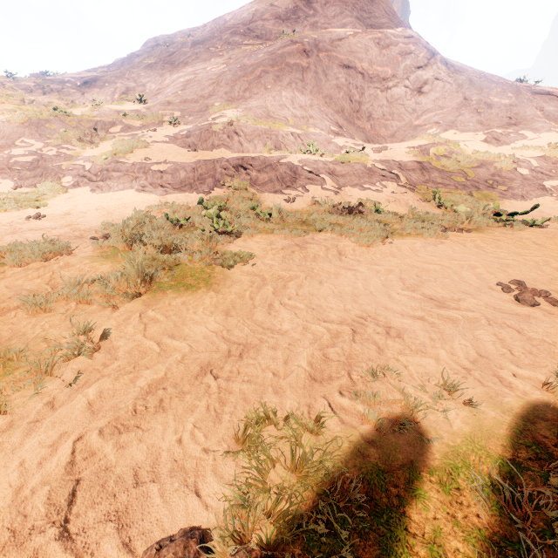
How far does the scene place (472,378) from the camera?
1.96m

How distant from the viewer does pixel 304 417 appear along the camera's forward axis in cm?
158

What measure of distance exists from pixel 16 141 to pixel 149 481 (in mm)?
18319

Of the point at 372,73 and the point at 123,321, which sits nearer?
the point at 123,321

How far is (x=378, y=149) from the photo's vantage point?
1319cm

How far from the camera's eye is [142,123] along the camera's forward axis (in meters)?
15.0

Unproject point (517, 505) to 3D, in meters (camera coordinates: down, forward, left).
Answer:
(0.99, 1.22, -1.04)

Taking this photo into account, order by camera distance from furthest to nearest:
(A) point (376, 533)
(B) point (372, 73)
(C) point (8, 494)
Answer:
(B) point (372, 73) > (C) point (8, 494) > (A) point (376, 533)

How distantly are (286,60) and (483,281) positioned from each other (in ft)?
62.9

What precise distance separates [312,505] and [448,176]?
12918mm

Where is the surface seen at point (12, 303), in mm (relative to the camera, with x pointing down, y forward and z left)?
(257, 2885, 2754)

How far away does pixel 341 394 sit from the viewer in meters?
1.79

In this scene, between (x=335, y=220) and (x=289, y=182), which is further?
(x=289, y=182)

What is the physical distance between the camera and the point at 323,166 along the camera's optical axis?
10.7m

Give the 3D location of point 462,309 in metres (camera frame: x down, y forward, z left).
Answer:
(0.32, 2.96, -1.95)

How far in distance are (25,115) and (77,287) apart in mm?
17618

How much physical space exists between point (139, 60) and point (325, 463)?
37265 mm

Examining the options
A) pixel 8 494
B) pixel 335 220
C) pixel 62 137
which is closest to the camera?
pixel 8 494

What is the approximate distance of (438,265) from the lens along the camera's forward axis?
427cm

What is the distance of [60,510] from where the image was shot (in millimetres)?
1173

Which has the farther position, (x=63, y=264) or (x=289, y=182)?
(x=289, y=182)

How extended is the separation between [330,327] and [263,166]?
932cm

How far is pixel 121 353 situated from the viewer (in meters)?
2.17
